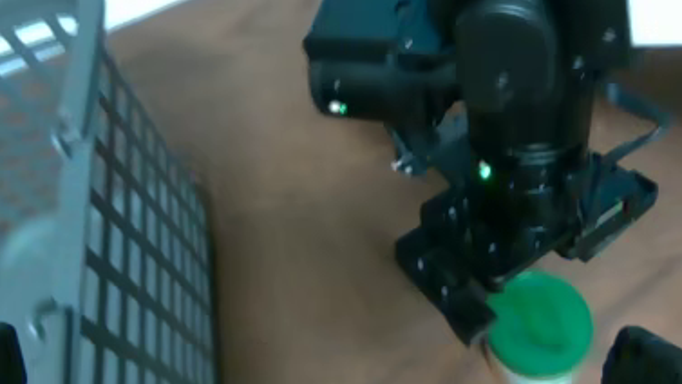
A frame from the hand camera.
Input: the depth at the spot at (368,332)? Use a full sentence.
Output: The range from the camera to the spot at (368,332) is 0.493 m.
Input: Next: the spot at (637,254) or the spot at (165,352), which is closer to the camera? Use a full sentence.
Output: Of the spot at (637,254) and the spot at (165,352), the one in front from the camera's view is the spot at (165,352).
Input: How far from the camera would you say the spot at (6,102) is? Use a full sentence.
Output: Looking through the camera, the spot at (6,102) is about 0.449 m away.
